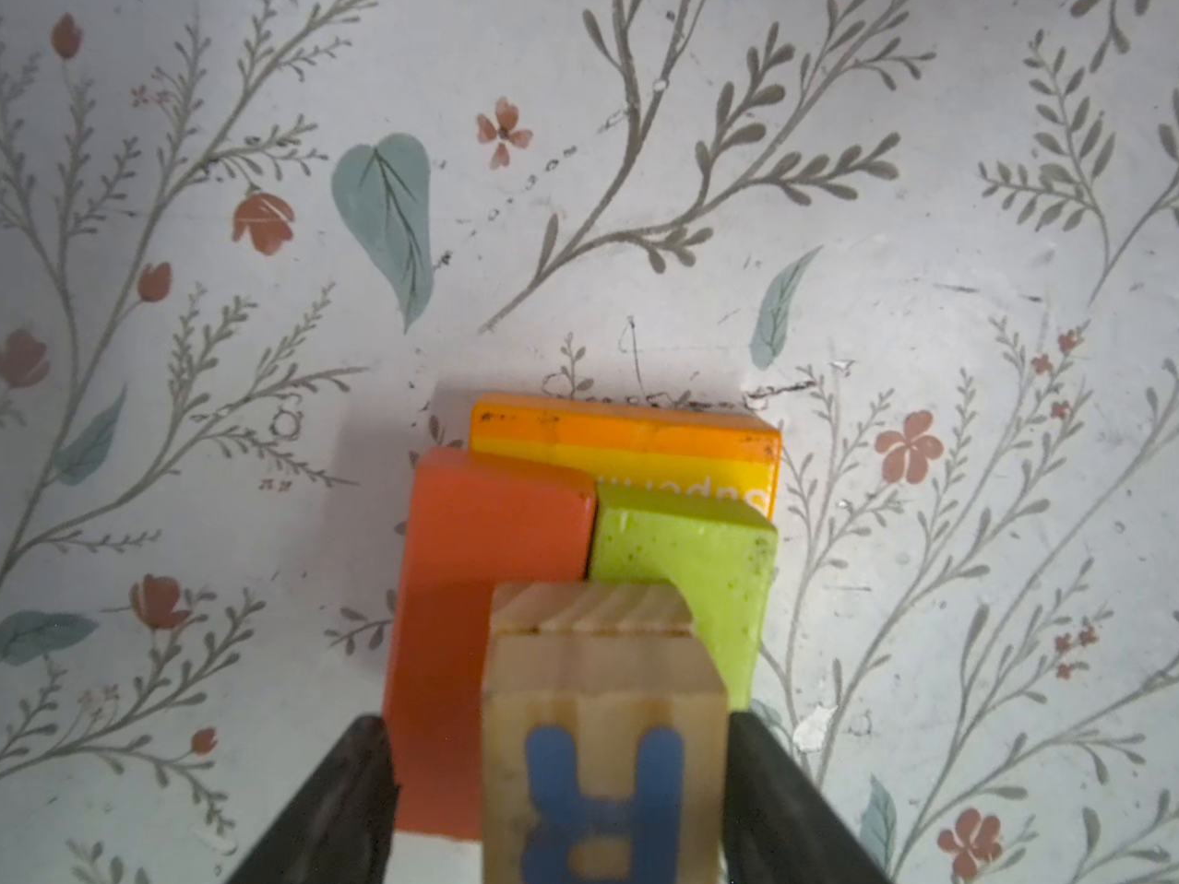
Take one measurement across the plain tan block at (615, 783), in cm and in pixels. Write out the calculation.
Actual size ≈ 2.9 cm
Endpoints: (482, 783), (723, 783)
Size in pixels = 723 - 482 = 241 px
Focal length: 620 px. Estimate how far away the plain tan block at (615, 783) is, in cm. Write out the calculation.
Depth = focal length * actual size / size in pixels = 620 * 2.9 / 241 = 7.5 cm
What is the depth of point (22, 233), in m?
0.12
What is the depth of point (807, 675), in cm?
13.6
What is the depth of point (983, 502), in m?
0.13
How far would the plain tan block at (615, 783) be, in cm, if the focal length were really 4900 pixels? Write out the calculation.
Depth = focal length * actual size / size in pixels = 4900 * 2.9 / 241 = 59.0 cm
